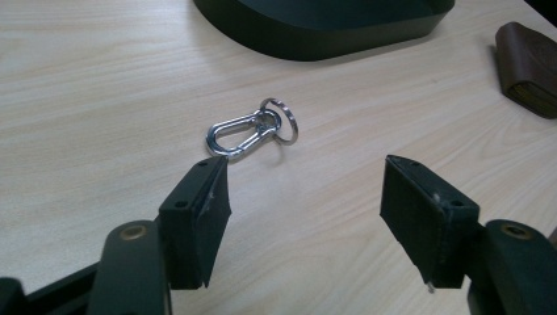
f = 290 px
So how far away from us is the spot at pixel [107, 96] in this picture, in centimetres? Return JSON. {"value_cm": 15.6}
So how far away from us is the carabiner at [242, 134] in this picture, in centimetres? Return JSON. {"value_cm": 17.2}
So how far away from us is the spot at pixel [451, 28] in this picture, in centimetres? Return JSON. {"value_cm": 33.3}
